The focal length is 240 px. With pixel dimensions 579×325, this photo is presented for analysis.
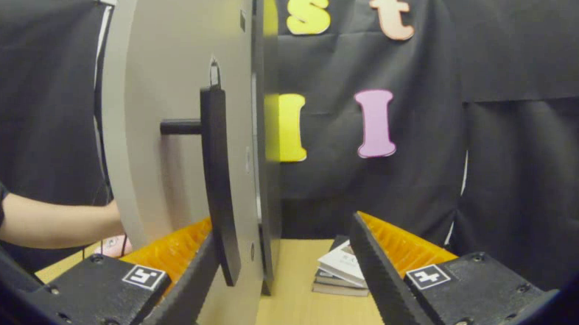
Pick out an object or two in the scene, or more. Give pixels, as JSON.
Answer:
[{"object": "cabinet door", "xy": [178, 100]}]

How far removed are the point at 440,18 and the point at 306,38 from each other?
24.58 inches

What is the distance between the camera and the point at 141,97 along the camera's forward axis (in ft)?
0.304

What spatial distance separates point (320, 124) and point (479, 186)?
711 millimetres

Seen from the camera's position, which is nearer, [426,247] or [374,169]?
[426,247]

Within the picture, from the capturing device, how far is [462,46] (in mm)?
666

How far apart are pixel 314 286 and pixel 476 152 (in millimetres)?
800

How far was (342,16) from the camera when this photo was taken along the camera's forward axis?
0.739 metres

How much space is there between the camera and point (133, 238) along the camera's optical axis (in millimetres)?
97

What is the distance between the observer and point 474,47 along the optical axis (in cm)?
61.0

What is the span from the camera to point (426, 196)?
2.696ft

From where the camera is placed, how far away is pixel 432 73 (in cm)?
73.7

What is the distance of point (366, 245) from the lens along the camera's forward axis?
117 mm

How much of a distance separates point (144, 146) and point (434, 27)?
1.095 metres

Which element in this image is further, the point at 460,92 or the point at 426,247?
the point at 460,92

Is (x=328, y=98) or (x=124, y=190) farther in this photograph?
(x=328, y=98)

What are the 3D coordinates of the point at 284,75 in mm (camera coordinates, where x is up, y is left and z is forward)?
(352, 17, 796)

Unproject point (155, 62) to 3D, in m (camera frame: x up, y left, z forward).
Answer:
(0.057, 0.071, 0.100)
